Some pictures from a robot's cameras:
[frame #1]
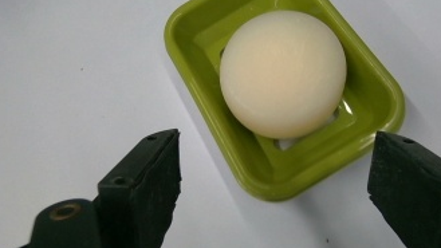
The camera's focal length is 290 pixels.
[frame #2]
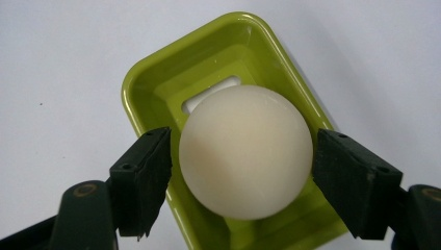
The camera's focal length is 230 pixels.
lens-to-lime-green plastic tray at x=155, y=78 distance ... 13.6 centimetres
